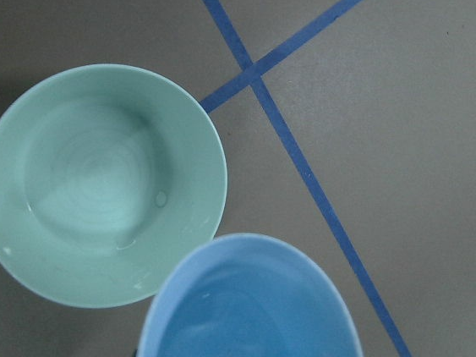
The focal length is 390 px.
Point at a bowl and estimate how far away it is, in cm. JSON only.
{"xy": [101, 183], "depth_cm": 22.9}
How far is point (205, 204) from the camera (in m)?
0.221
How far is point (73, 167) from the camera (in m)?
0.222
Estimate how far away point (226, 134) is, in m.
0.261
